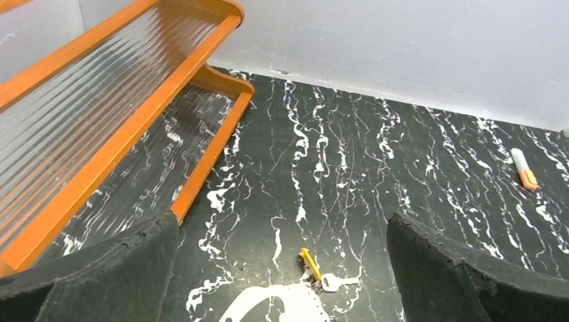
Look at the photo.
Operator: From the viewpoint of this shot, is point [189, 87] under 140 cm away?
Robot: yep
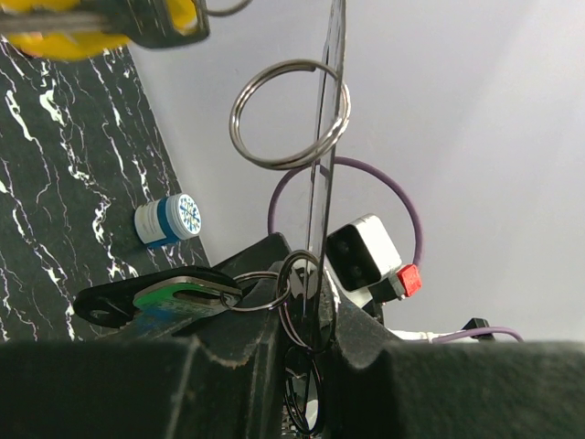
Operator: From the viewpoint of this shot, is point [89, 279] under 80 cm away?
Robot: yep
